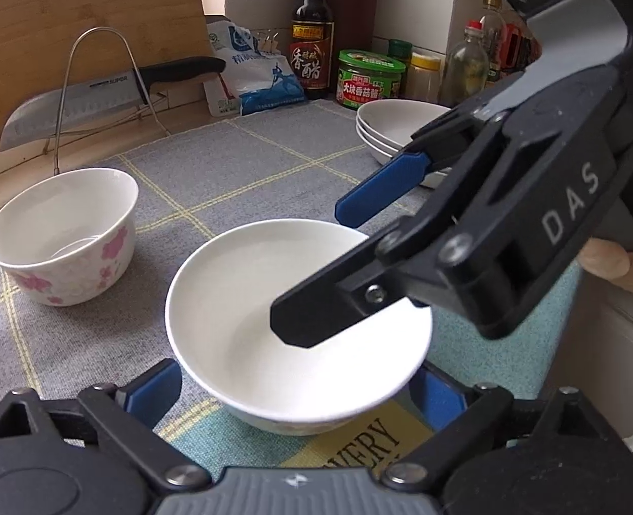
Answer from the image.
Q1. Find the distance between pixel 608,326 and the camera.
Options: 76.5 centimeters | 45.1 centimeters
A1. 45.1 centimeters

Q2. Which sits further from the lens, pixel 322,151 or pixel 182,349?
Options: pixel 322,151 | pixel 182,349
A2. pixel 322,151

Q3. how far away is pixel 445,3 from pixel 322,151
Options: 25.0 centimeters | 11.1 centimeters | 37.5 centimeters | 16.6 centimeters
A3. 37.5 centimeters

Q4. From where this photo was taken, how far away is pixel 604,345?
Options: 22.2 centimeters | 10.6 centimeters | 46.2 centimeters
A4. 46.2 centimeters

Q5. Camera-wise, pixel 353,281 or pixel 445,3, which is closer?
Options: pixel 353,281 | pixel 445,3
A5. pixel 353,281

